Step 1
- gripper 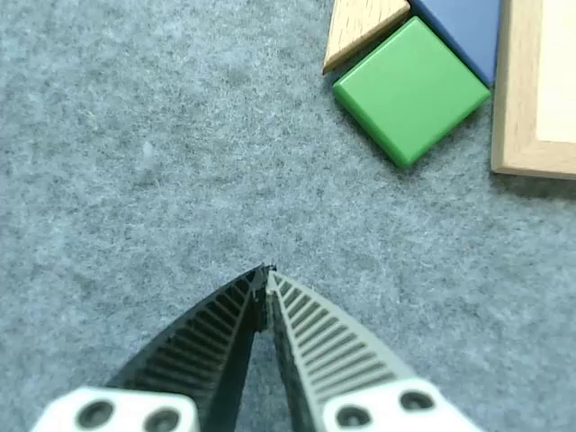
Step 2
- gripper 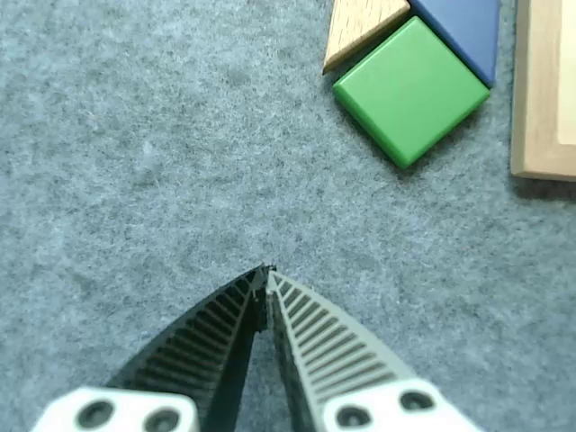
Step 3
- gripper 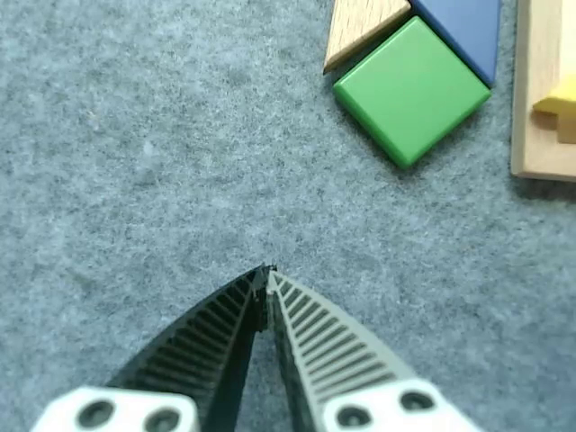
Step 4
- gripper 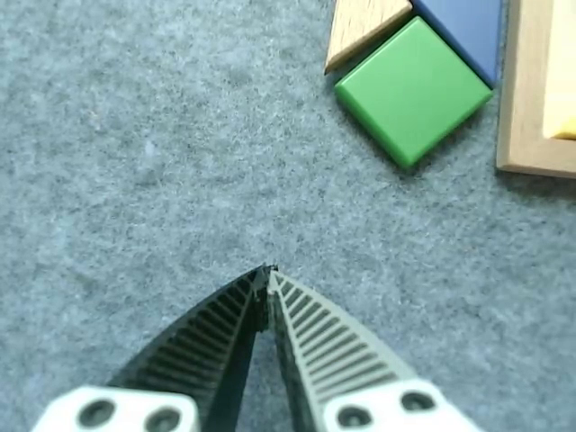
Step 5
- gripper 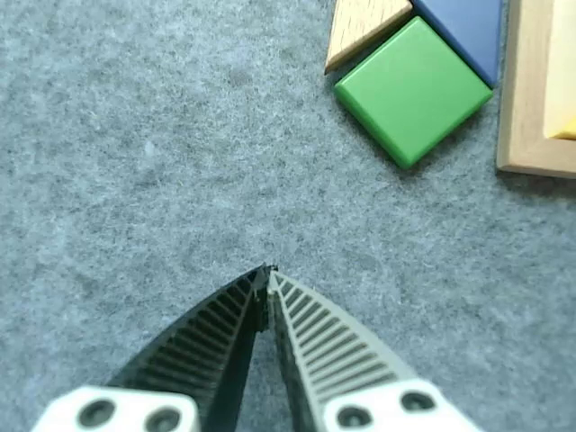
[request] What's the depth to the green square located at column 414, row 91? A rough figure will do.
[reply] 127 millimetres
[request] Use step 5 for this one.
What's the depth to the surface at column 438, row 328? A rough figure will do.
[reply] 129 millimetres
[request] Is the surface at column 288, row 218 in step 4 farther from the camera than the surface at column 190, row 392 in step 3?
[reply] yes
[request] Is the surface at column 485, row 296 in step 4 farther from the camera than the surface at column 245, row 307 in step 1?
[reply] yes
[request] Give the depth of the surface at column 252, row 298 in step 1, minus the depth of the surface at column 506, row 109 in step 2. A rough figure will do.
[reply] -21 millimetres
